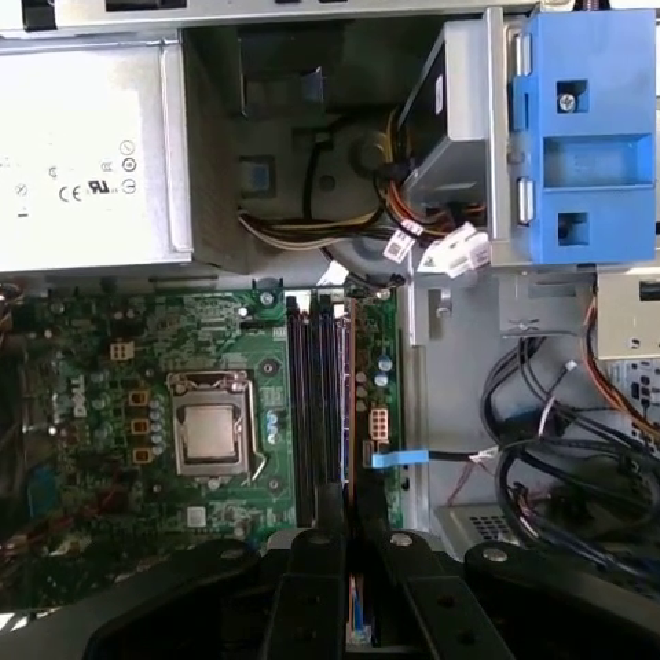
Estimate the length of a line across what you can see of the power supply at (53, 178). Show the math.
Physical span ≈ 8.0 cm
Edge pixels: (50, 40), (55, 269)
Span in the image = √((55 - 50)² + (269 - 40)²) = 229 px
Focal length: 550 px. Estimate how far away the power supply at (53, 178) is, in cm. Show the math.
Distance from the camera = focal length × physical span / span in the image = 550 × 8.0 / 229 = 19.2 cm
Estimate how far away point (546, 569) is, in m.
0.10
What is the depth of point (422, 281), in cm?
33.6
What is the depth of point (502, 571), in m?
0.10
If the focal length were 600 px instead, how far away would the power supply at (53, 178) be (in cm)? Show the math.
Distance from the camera = focal length × physical span / span in the image = 600 × 8.0 / 229 = 21.0 cm
